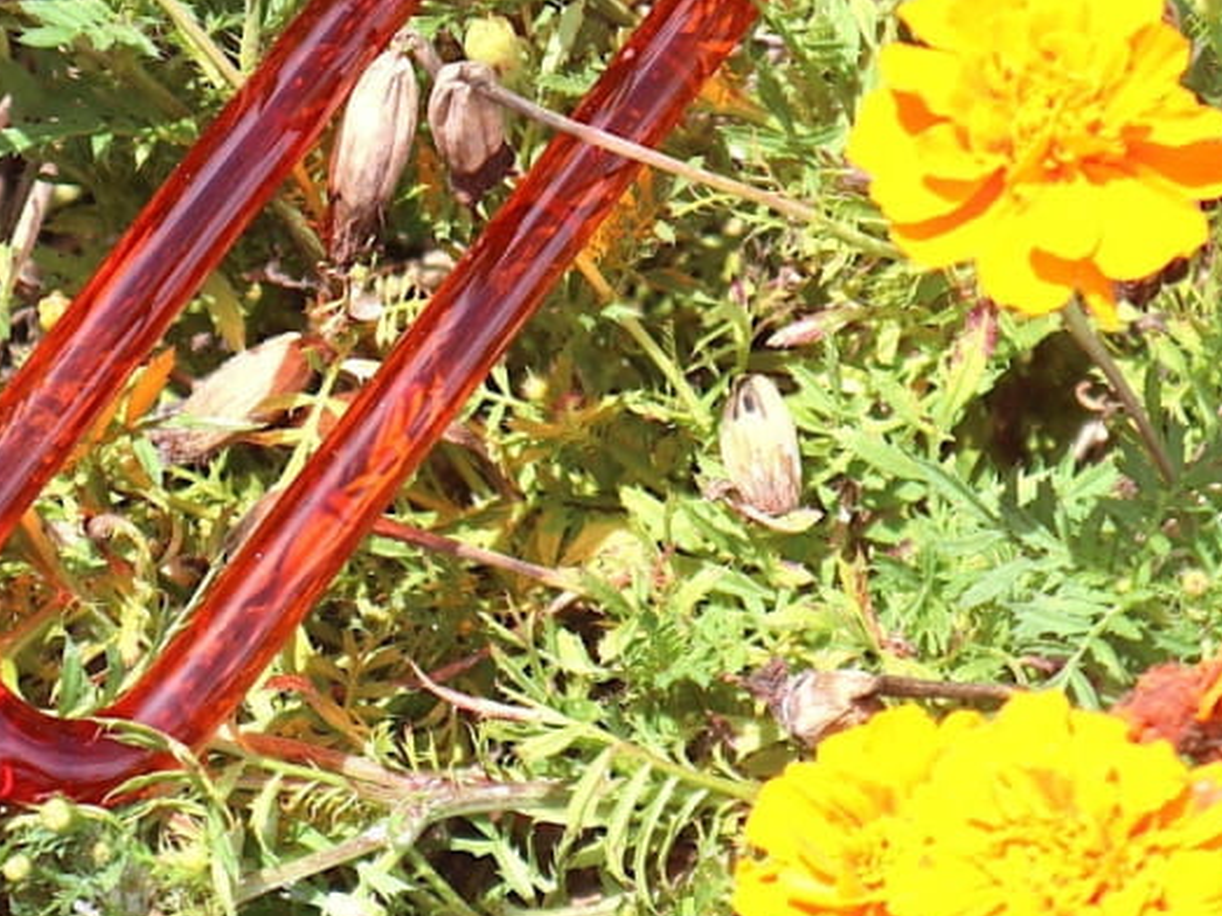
Are the camera and the dried seed pod at [370, 155] separated by more than 770 mm? No
Report the depth value at pixel [1106, 868]. (in mm) The distance between the lens and pixel [1106, 868] is 401 mm.
Say which is more distant from the camera: the yellow marigold flower at [1043, 134] or pixel [790, 297]. For the yellow marigold flower at [1043, 134] versus pixel [790, 297], the deeper object is pixel [790, 297].
How far does the red glass tuning fork lie from the point of view of this shot? (in mm) Relative to the camera, the red glass tuning fork sits at a depth of 465 mm.
How far is pixel [1031, 730] from where the picture was taken? (in mm) The estimated depth of pixel [1031, 730] from the camera is 411 mm.
distance camera pixel [947, 181]
(in mm) Pixel [947, 181] is at a depth of 419 mm.
